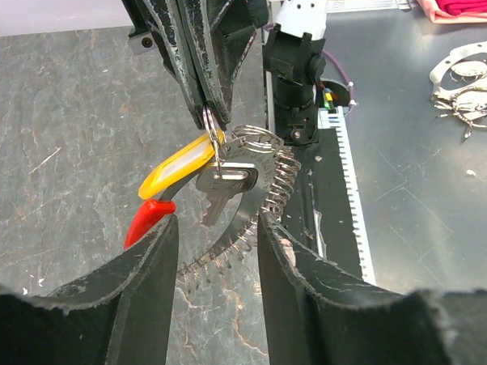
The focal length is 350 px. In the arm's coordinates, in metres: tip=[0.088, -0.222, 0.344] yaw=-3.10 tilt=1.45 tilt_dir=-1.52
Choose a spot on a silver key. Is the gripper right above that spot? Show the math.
Silver key: at (223, 185)
Going straight down, the gripper lands at: (253, 335)
Gap right in the picture ≈ 0.004 m
Gap up in the picture ≈ 0.010 m
Picture right, in the arm's axes = (cos(yaw), sin(yaw)) = (cos(-3.10), sin(-3.10)) = (-0.999, -0.042)
Picture up, in the arm's axes = (-sin(yaw), cos(yaw)) = (0.042, -0.999)
Move = gap right × picture right + gap up × picture up = 0.004 × (-0.999, -0.042) + 0.010 × (0.042, -0.999) = (-0.004, -0.010) m
Target = tip + move = (0.088, -0.222) + (-0.004, -0.010) = (0.084, -0.232) m
Distance to move = √((-0.004)² + (-0.010)²) = 0.011 m
Lined up (within 0.02 m)? 0.011 < 0.02, so yes
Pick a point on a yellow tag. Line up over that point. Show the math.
Yellow tag: at (192, 157)
Going straight down, the gripper lands at: (253, 335)
Gap right in the picture ≈ -0.005 m
Gap up in the picture ≈ 0.014 m
Picture right, in the arm's axes = (cos(yaw), sin(yaw)) = (cos(-3.10), sin(-3.10)) = (-0.999, -0.042)
Picture up, in the arm's axes = (-sin(yaw), cos(yaw)) = (0.042, -0.999)
Move = gap right × picture right + gap up × picture up = -0.005 × (-0.999, -0.042) + 0.014 × (0.042, -0.999) = (0.006, -0.014) m
Target = tip + move = (0.088, -0.222) + (0.006, -0.014) = (0.094, -0.236) m
Distance to move = √(0.006² + (-0.014)²) = 0.015 m
Already lined up (within 0.02 m)? 0.015 < 0.02, so yes
